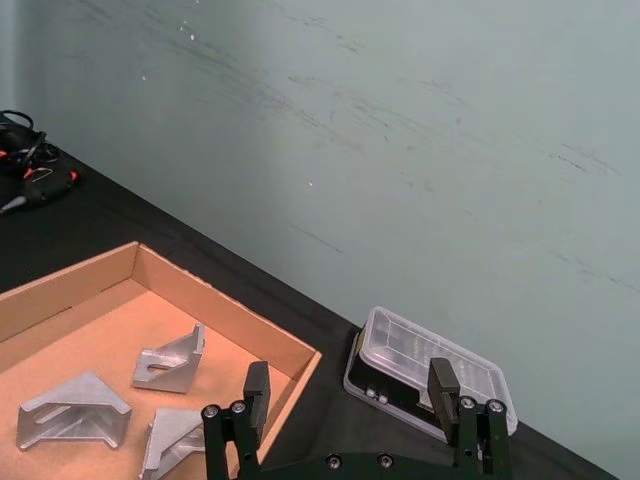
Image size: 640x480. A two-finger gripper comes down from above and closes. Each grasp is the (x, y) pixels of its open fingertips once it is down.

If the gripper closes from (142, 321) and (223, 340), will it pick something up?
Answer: No

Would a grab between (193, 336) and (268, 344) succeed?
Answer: No

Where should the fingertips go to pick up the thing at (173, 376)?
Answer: [[171, 328], [188, 403]]

